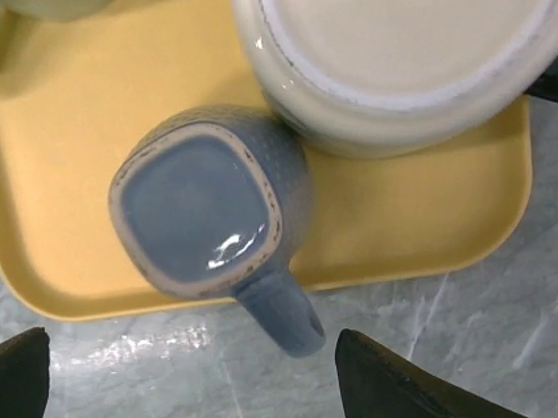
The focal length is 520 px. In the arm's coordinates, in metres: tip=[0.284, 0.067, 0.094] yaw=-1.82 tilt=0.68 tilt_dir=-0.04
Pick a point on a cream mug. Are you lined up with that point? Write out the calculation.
Cream mug: at (380, 59)
Where the gripper would land if it went straight down: (231, 279)
Offset right in the image ≈ 0.047 m
Offset up in the image ≈ 0.074 m
Image right, in the arm's axes = (cos(yaw), sin(yaw)) = (cos(-1.82), sin(-1.82)) = (-0.247, -0.969)
Image up, in the arm's axes = (-sin(yaw), cos(yaw)) = (0.969, -0.247)
Move = offset right × image right + offset up × image up = 0.047 × (-0.247, -0.969) + 0.074 × (0.969, -0.247) = (0.060, -0.064) m
Target = tip + move = (0.284, 0.067) + (0.060, -0.064) = (0.344, 0.003) m
Length of the move = √(0.060² + (-0.064)²) = 0.088 m
Lined up (within 0.02 m)? 0.088 ≥ 0.02, so no
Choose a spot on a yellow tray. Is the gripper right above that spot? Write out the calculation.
Yellow tray: at (70, 95)
Where the gripper would land if it went straight down: (231, 279)
Offset right in the image ≈ -0.069 m
Offset up in the image ≈ 0.078 m
Image right, in the arm's axes = (cos(yaw), sin(yaw)) = (cos(-1.82), sin(-1.82)) = (-0.247, -0.969)
Image up, in the arm's axes = (-sin(yaw), cos(yaw)) = (0.969, -0.247)
Move = offset right × image right + offset up × image up = -0.069 × (-0.247, -0.969) + 0.078 × (0.969, -0.247) = (0.093, 0.048) m
Target = tip + move = (0.284, 0.067) + (0.093, 0.048) = (0.377, 0.115) m
Length of the move = √(0.093² + 0.048²) = 0.105 m
Lined up (within 0.02 m)? 0.105 ≥ 0.02, so no
